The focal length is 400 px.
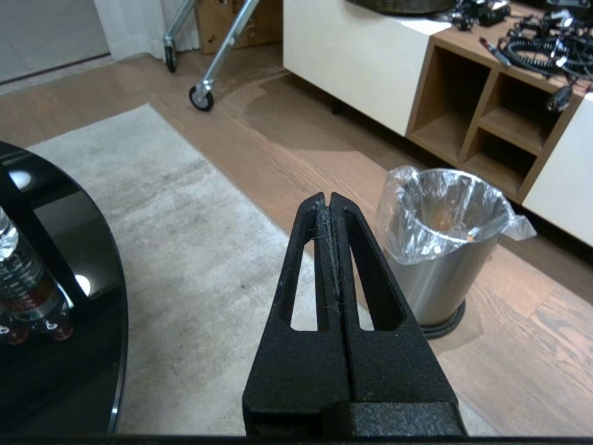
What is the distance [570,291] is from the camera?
0.994m

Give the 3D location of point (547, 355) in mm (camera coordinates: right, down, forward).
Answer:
(554, 294, 873)

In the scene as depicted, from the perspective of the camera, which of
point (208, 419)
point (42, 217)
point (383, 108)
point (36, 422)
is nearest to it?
point (36, 422)

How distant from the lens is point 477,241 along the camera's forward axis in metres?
0.685

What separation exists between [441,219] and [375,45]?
2.056ft

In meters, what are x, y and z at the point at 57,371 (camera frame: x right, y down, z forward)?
(-0.226, 0.141, 0.372)

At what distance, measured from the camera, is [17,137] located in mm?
1418

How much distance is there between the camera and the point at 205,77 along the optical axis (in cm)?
146.0

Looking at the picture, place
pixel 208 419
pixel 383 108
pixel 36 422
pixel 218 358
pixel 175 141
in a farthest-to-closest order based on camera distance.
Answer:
1. pixel 175 141
2. pixel 383 108
3. pixel 218 358
4. pixel 208 419
5. pixel 36 422

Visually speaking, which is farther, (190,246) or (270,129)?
(270,129)

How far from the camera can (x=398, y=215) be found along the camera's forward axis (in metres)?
0.719

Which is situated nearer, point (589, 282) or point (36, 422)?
point (36, 422)

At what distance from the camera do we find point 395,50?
44.41 inches

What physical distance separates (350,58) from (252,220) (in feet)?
2.002

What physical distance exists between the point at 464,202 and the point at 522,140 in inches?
12.02

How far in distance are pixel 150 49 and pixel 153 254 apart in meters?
1.279

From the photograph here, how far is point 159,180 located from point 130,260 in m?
0.326

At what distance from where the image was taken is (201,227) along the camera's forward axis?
1.123m

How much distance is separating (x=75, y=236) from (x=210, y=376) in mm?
455

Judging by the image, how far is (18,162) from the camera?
0.592m

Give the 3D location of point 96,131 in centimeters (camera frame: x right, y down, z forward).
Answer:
(-72.8, -32.7, 145.1)

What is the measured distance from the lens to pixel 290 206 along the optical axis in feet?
3.926

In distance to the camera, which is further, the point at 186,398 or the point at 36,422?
the point at 186,398
